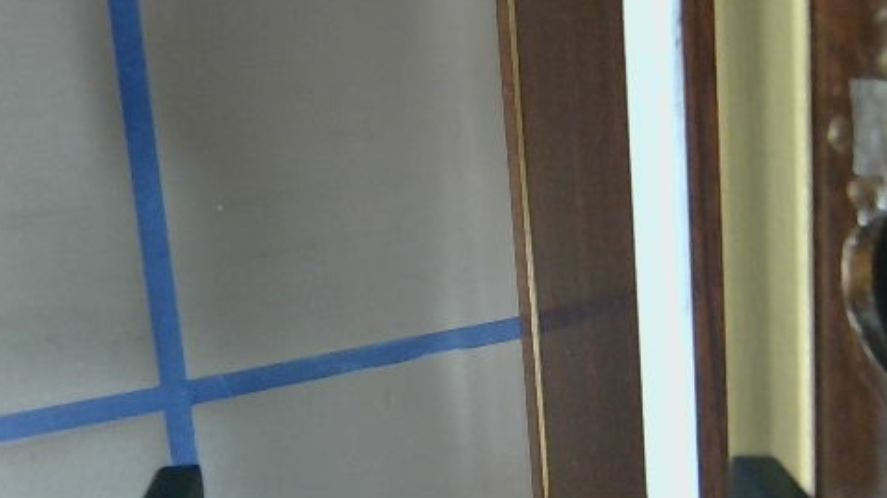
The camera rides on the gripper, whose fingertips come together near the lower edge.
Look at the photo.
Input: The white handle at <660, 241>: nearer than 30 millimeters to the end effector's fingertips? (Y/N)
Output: N
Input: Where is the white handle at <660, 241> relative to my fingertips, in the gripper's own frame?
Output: right by 49 millimeters, up by 37 millimeters and forward by 44 millimeters
